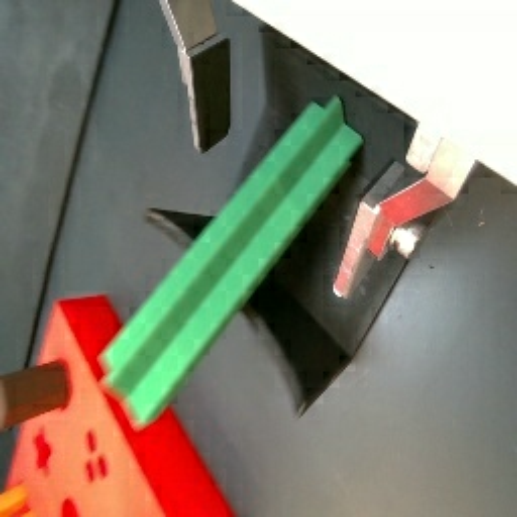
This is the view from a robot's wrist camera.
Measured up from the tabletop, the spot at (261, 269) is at 6.8 centimeters.
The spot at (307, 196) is 4.7 centimeters above the tabletop.
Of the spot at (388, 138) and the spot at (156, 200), the spot at (388, 138) is higher.
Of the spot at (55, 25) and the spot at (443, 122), the spot at (443, 122) is higher.
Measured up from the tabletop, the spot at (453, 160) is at 9.2 centimeters.
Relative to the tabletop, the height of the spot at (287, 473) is 0.0 centimeters.
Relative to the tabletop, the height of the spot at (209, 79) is 8.4 centimeters.
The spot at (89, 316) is 2.7 centimeters above the tabletop.
